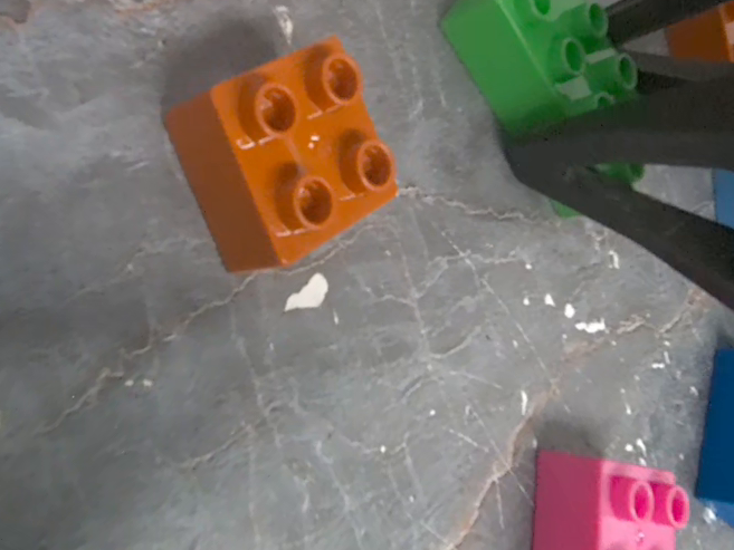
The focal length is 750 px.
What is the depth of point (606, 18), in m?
0.197
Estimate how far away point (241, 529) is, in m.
0.138
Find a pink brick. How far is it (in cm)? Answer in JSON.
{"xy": [611, 531], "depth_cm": 17.3}
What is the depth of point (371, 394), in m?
0.161
